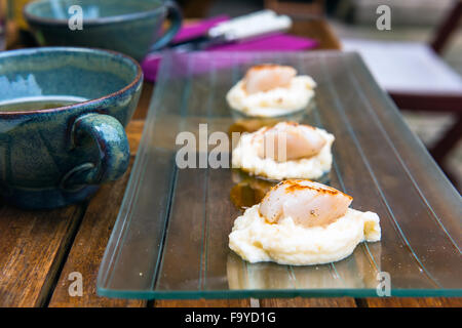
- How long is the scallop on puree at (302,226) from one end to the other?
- About 2.8 inches
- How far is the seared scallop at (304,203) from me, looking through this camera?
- About 14.4 inches
